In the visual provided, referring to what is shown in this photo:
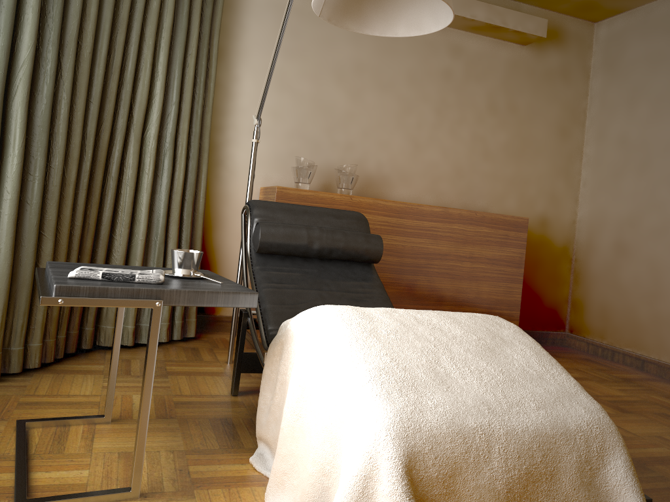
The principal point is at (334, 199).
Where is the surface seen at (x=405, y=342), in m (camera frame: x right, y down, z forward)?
(0.17, 0.34, 1.39)

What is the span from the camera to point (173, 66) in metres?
2.99

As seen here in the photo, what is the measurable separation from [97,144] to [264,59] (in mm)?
1301

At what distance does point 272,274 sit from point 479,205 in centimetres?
220

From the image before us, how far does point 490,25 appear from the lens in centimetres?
390

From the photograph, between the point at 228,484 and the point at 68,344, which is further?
the point at 68,344

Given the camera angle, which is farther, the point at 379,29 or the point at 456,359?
the point at 379,29

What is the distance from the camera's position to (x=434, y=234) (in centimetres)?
348

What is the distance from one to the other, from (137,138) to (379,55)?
175 centimetres

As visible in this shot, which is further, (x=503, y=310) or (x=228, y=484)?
(x=503, y=310)

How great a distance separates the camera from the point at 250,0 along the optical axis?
355 cm

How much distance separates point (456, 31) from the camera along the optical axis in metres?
4.04

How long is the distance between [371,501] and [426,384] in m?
0.27

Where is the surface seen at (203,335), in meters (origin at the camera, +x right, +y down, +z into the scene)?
(-0.76, 0.79, 3.34)

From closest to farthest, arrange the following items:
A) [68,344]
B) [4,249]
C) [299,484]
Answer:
[299,484] → [4,249] → [68,344]

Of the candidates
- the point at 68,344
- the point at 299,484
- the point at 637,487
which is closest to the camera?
the point at 637,487

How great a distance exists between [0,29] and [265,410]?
165 centimetres

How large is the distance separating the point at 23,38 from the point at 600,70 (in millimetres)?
3860

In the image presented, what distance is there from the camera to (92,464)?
5.22 feet

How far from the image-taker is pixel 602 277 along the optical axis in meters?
4.10

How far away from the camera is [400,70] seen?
3.89 m

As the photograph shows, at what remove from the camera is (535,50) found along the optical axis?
427 centimetres

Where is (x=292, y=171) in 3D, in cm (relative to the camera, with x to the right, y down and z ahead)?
(-24, -16, 334)
